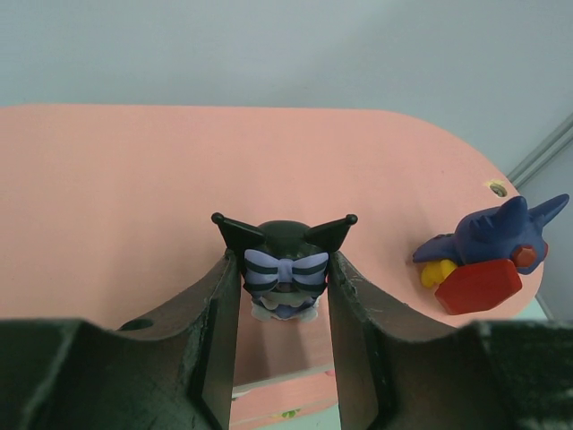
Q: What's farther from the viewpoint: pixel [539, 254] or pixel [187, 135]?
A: Of the pair pixel [539, 254] and pixel [187, 135], the one farther out is pixel [187, 135].
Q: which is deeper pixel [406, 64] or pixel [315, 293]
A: Seen from the camera, of pixel [406, 64] and pixel [315, 293] the further one is pixel [406, 64].
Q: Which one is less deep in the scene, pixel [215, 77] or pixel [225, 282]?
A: In the comparison between pixel [215, 77] and pixel [225, 282], the closer to the camera is pixel [225, 282].
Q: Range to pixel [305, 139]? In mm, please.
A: The range from the camera to pixel [305, 139] is 243 mm.
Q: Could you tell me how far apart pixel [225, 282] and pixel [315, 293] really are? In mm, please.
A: The direct distance between pixel [225, 282] and pixel [315, 293] works out to 39 mm.
